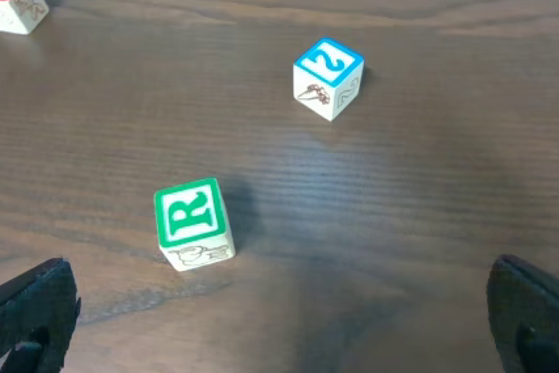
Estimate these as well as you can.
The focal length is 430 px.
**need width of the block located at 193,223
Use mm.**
30 mm

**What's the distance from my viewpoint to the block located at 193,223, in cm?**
18.7 cm

